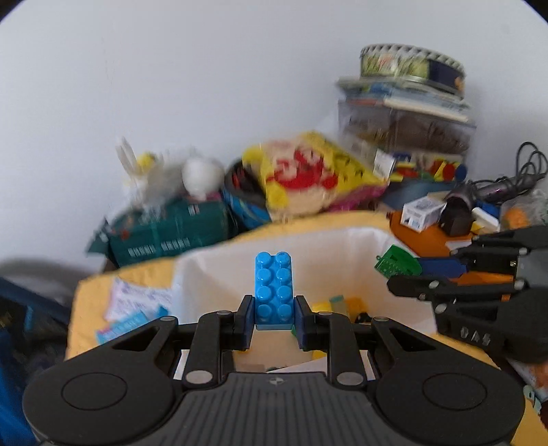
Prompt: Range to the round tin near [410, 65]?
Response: Roughly 34.4 cm from the viewpoint.

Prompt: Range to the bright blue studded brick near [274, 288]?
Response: Roughly 14.5 cm from the viewpoint.

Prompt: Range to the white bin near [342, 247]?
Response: Roughly 33.4 cm from the viewpoint.

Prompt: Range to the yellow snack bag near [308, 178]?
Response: Roughly 45.5 cm from the viewpoint.

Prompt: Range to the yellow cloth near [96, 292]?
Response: Roughly 36.1 cm from the viewpoint.

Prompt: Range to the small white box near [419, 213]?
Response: Roughly 39.9 cm from the viewpoint.

